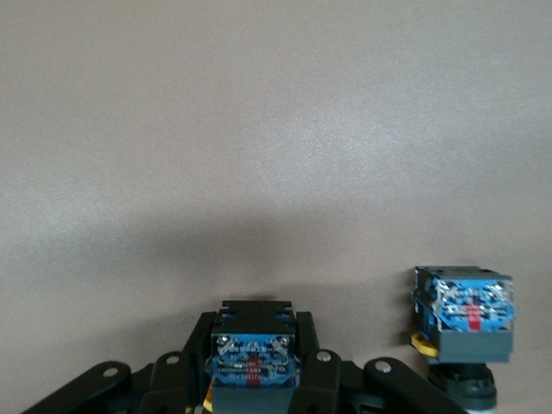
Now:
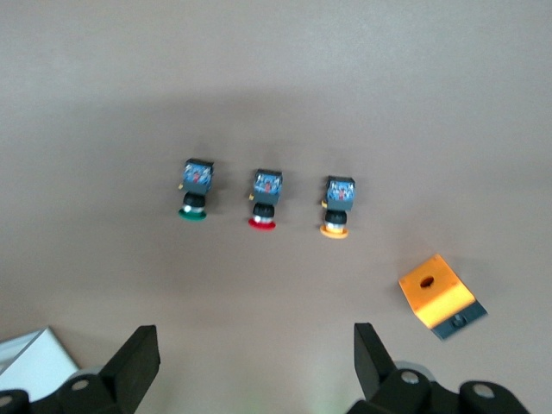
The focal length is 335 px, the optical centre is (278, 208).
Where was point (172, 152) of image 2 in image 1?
[184, 261]
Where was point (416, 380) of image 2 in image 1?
on the gripper
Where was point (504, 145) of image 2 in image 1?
out of view
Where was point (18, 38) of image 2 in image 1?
out of view
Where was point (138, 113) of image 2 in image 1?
[97, 179]
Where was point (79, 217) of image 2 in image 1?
out of view
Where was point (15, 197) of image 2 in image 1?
out of view
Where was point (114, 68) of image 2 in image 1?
[39, 86]
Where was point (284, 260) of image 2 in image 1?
out of view
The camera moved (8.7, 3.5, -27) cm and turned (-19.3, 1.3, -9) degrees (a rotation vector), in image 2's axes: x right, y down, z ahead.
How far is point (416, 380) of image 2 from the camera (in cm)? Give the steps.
Same point in image 1: it moves with the camera, so can't triangulate
Estimated depth: about 10.1 cm
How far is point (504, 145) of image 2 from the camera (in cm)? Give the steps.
Same point in image 1: out of view, so can't triangulate
Estimated depth: about 42.0 cm
